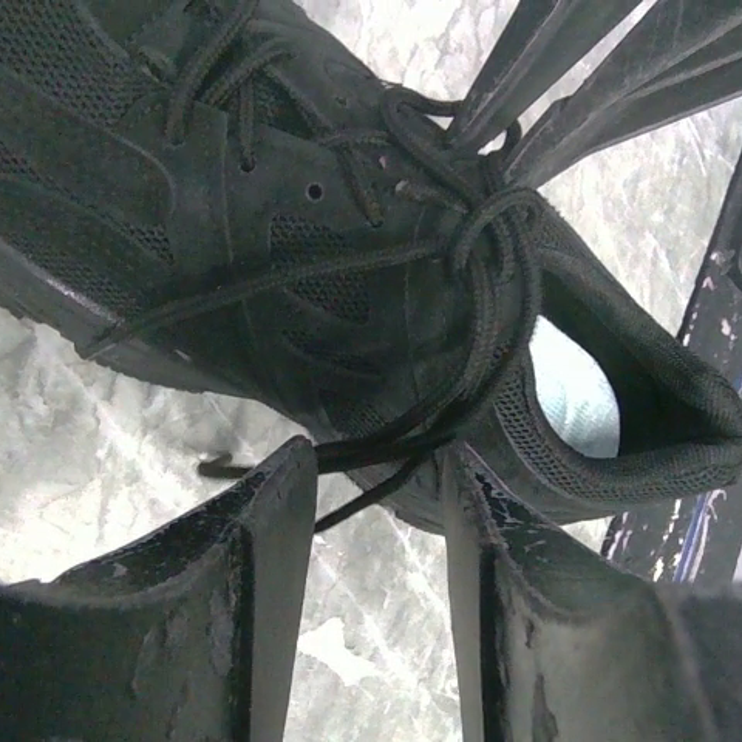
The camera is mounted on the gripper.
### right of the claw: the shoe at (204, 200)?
No.

